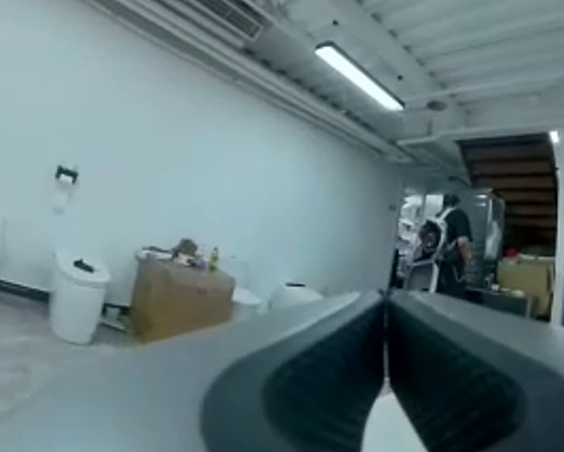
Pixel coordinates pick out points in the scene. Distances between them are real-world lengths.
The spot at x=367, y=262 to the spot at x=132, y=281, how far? It's about 3.11 m.
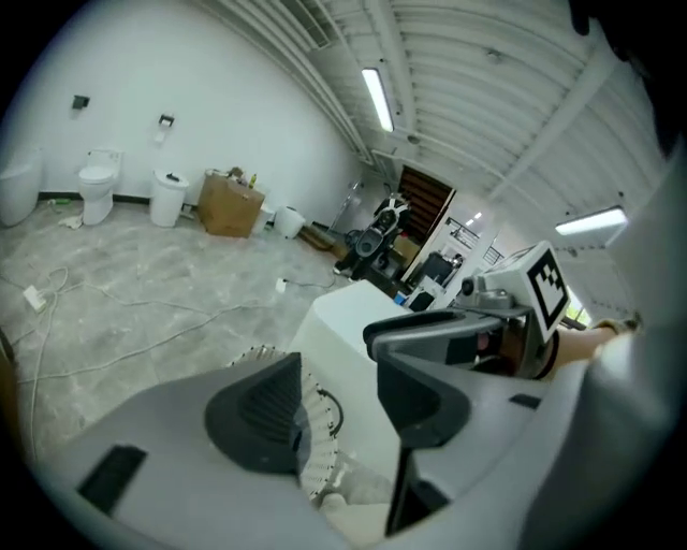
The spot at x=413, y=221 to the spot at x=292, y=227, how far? It's about 3.39 m.
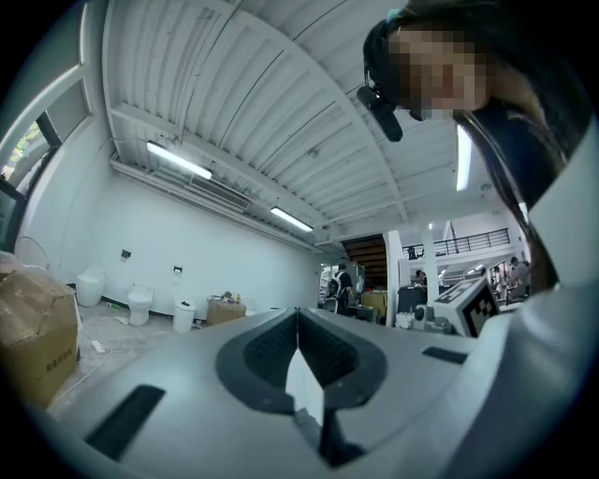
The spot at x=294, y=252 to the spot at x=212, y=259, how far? It's about 2.49 m.
